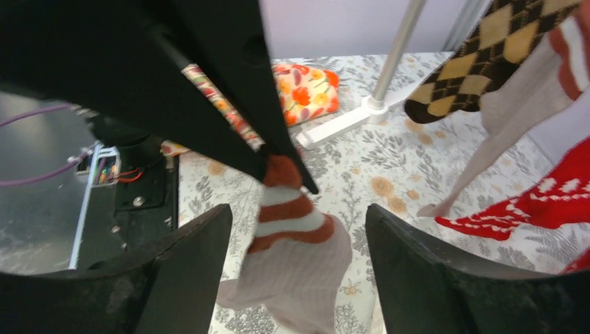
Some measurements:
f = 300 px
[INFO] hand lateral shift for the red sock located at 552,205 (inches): right 7.5
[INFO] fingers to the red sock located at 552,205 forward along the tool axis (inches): 1.6
